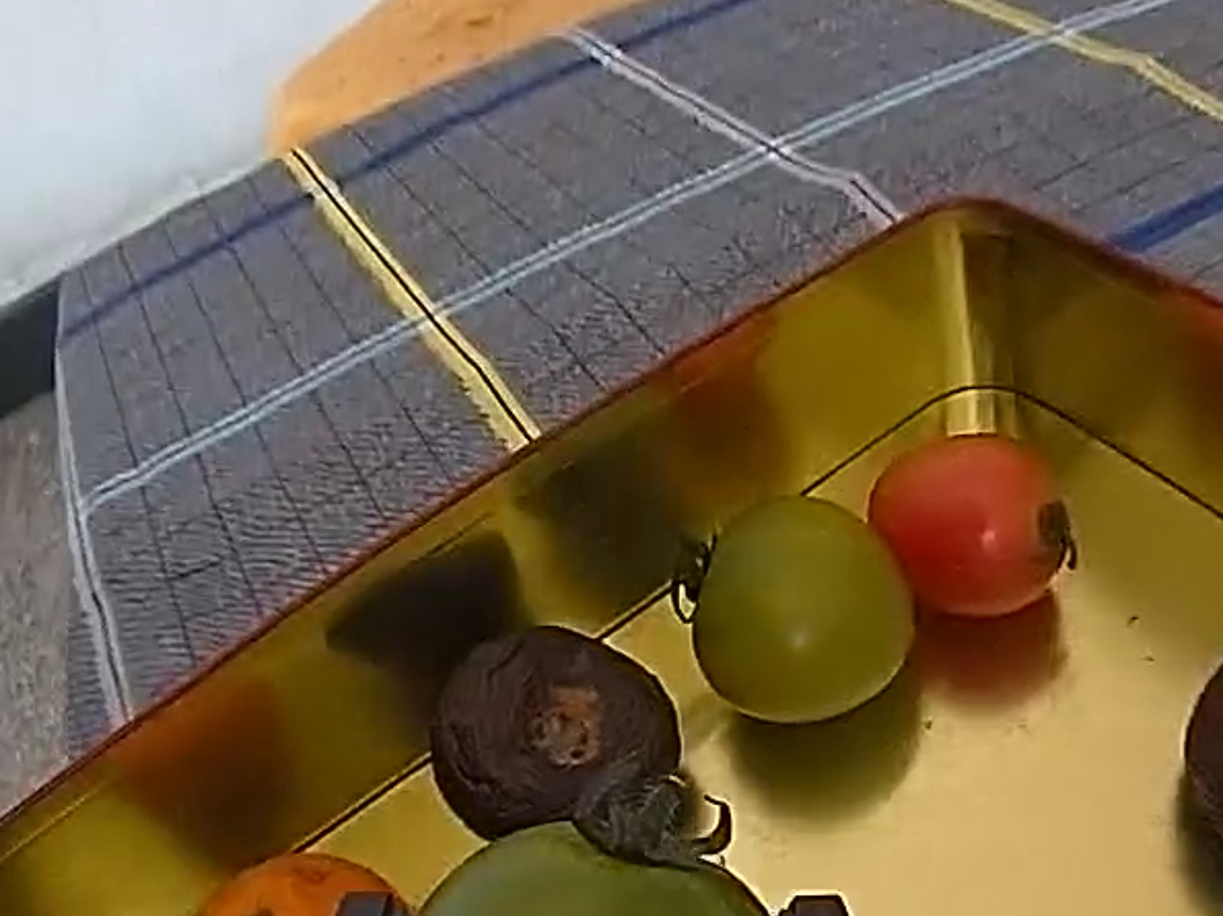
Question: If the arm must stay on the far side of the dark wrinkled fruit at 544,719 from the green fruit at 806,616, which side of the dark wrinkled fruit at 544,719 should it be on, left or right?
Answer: left

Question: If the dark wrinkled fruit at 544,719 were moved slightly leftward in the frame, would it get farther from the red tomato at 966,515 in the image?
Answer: yes

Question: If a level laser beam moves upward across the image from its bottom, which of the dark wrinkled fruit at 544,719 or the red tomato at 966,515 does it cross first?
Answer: the dark wrinkled fruit

